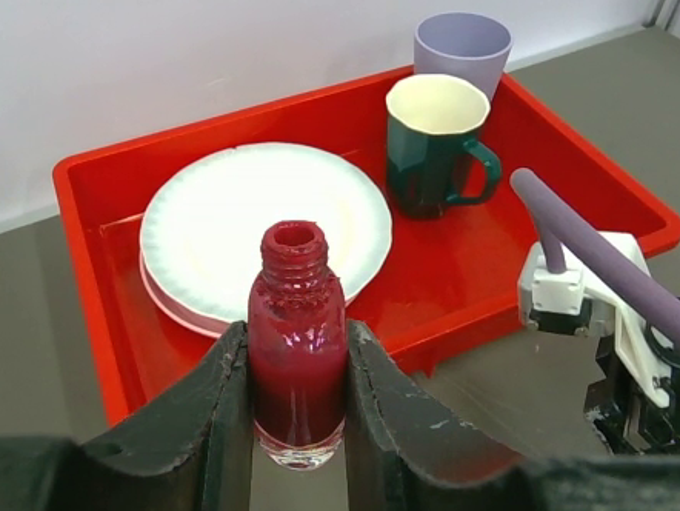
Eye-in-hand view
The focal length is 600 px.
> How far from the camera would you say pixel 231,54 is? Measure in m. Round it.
It's about 0.60 metres away.
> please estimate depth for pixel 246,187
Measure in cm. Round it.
The depth is 54 centimetres.
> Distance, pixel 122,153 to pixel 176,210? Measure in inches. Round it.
approx 3 inches
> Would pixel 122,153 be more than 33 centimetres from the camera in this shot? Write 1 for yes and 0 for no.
1
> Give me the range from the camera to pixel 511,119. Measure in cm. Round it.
It's roughly 59 centimetres from the lens.
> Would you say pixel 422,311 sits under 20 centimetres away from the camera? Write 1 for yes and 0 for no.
0
